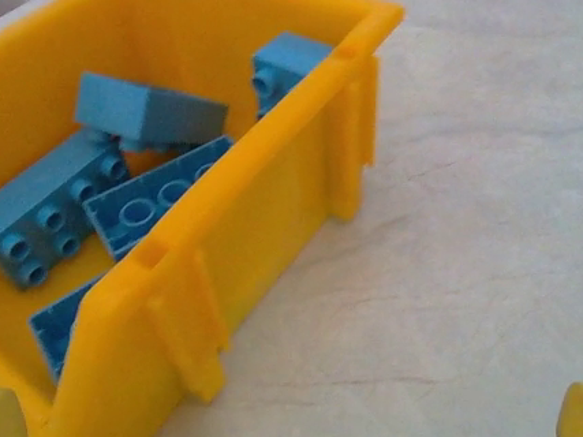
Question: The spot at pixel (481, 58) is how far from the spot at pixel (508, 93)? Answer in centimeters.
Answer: about 3.3 cm

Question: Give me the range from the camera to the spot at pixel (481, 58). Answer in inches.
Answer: about 11.4 in

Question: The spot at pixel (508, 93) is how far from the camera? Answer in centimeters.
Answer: about 26.8 cm

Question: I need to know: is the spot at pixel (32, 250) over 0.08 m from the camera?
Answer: yes

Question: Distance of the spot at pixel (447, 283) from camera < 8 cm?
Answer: no

